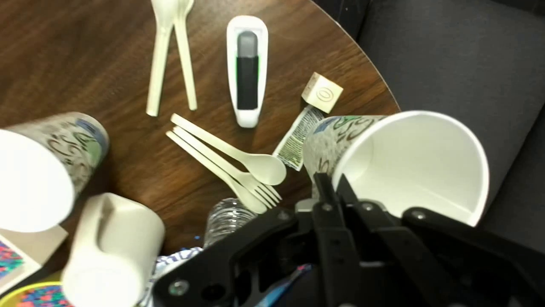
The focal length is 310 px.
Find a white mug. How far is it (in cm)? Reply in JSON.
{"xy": [137, 226], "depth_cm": 35.5}
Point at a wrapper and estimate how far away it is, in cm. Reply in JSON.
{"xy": [296, 143], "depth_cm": 36.9}
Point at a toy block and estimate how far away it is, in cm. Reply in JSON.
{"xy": [322, 93], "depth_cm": 32.9}
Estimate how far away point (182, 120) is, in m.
0.35
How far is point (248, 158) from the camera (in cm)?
37.0
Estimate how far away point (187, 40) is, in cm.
32.1
